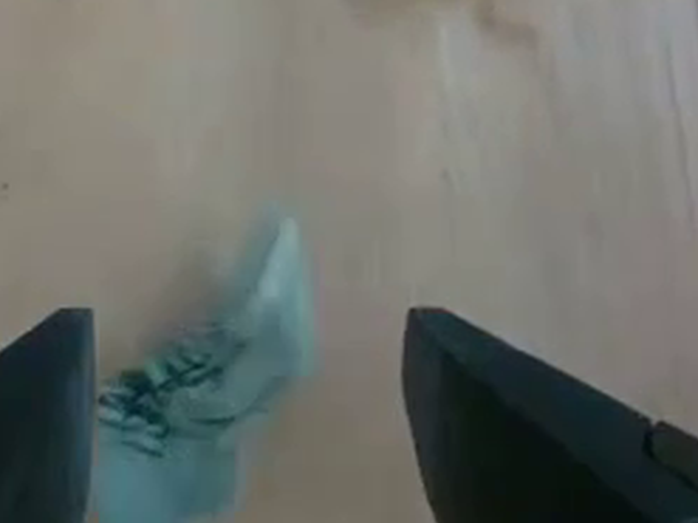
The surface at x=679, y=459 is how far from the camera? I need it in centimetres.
7.9 cm
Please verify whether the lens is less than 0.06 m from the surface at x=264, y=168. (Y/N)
N
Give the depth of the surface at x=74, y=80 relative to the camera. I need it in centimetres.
13.3 cm
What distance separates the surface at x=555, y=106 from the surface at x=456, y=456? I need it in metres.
0.069 m
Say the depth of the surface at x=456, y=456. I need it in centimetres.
9.9 cm
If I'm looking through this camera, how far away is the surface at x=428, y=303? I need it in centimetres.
13.8 cm
